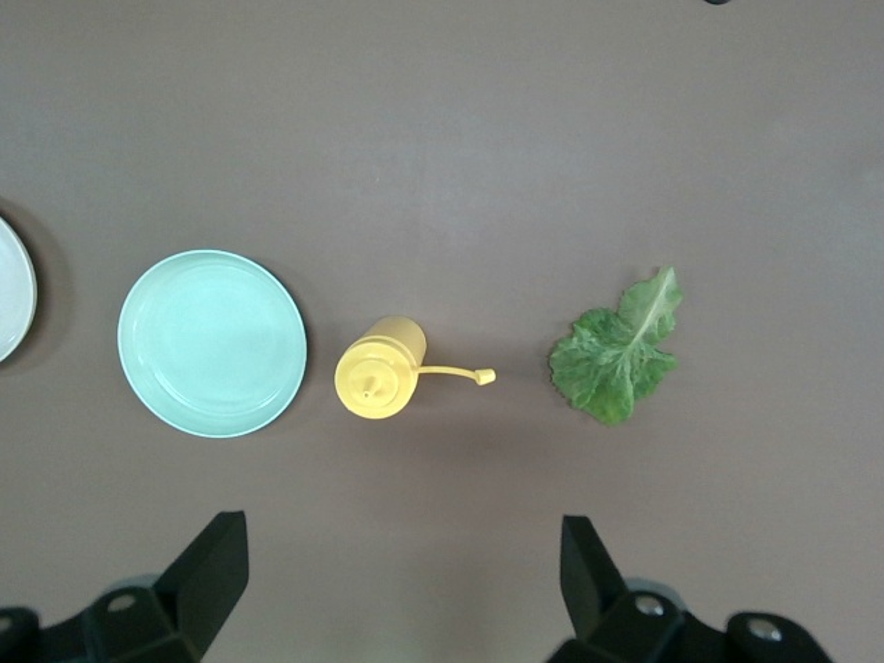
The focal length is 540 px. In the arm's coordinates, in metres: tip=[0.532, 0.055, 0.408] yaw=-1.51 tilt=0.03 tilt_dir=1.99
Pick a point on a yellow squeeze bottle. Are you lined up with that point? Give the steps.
Yellow squeeze bottle: pixel (380, 370)
Where the gripper would land: (437, 369)
Error right in the image ≈ -0.042 m
Error up in the image ≈ 0.003 m
Image right, in the arm's axes = (cos(yaw), sin(yaw)) = (cos(-1.51), sin(-1.51)) = (0.061, -0.998)
Image up, in the arm's axes = (-sin(yaw), cos(yaw)) = (0.998, 0.061)
Move = error right · image right + error up · image up = -0.042 · (0.061, -0.998) + 0.003 · (0.998, 0.061) = (0.000, 0.042) m
Goal = tip + move = (0.532, 0.055) + (0.000, 0.042) = (0.532, 0.097) m
Length of the move = √(0.000² + 0.042²) = 0.042 m
Lined up (within 0.02 m)? 0.042 ≥ 0.02, so no
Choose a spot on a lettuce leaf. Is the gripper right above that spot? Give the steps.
Lettuce leaf: pixel (618, 350)
Where the gripper would land: (437, 369)
Error right in the image ≈ 0.182 m
Error up in the image ≈ -0.007 m (as if seen from straight overhead; perspective puts the point's pixel above the landing spot)
Image right, in the arm's axes = (cos(yaw), sin(yaw)) = (cos(-1.51), sin(-1.51)) = (0.061, -0.998)
Image up, in the arm's axes = (-sin(yaw), cos(yaw)) = (0.998, 0.061)
Move = error right · image right + error up · image up = 0.182 · (0.061, -0.998) + (-0.007) · (0.998, 0.061) = (0.004, -0.182) m
Goal = tip + move = (0.532, 0.055) + (0.004, -0.182) = (0.536, -0.127) m
Length of the move = √(0.004² + (-0.182)²) = 0.182 m
Lined up (within 0.02 m)? 0.182 ≥ 0.02, so no
